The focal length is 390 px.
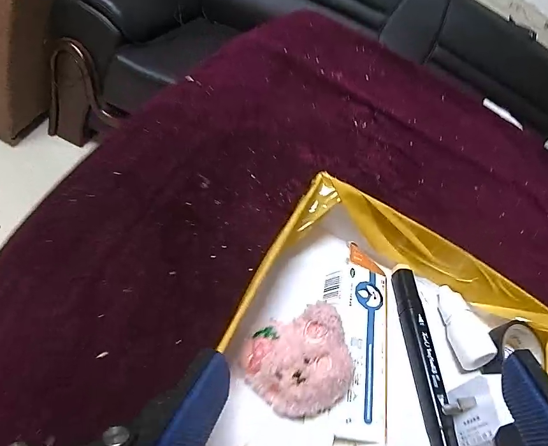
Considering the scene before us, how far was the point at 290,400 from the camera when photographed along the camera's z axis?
0.560 ft

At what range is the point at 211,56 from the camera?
1.272ft

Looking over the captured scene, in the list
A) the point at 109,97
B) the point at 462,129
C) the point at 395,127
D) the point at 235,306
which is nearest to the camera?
the point at 235,306

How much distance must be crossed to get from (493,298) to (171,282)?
225 millimetres

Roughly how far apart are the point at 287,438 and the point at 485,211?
0.33 meters

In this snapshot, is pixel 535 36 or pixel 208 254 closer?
pixel 208 254

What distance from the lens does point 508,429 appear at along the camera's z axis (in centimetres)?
14.6

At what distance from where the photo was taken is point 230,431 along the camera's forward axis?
169 mm

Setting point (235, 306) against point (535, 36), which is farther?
point (535, 36)

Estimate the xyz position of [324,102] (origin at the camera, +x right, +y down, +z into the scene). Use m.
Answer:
(0.050, -0.128, 0.400)

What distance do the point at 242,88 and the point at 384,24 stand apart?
112.8cm

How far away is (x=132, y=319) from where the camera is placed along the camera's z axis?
0.628 ft

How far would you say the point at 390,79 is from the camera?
0.52 m

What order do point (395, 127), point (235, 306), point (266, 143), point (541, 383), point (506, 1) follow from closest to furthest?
point (541, 383), point (235, 306), point (266, 143), point (395, 127), point (506, 1)

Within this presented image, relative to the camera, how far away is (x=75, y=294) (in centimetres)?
18.7

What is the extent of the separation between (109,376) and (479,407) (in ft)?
0.65

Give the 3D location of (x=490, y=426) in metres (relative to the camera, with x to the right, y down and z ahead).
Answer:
(0.114, 0.113, 0.169)

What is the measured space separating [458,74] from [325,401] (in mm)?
1423

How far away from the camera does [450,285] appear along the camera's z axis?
0.26m

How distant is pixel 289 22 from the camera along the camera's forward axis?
52.3 centimetres

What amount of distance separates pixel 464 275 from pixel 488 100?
130.4cm

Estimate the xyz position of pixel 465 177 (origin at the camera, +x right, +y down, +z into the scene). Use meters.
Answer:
(0.217, -0.055, 0.409)

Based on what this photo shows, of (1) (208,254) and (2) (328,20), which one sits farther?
(2) (328,20)
